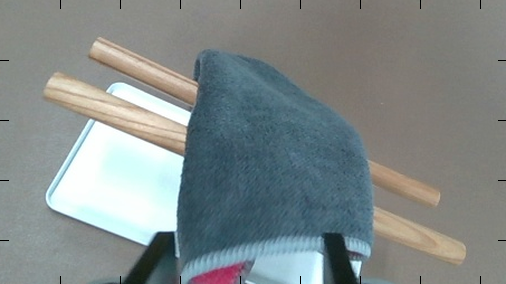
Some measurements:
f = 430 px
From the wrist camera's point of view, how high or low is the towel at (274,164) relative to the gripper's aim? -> Just 1.0 inches up.
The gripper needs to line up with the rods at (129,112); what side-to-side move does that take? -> 2.4 inches left.
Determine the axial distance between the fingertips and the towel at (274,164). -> 1.4 inches.
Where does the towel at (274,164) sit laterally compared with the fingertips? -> That's 0.4 inches right.
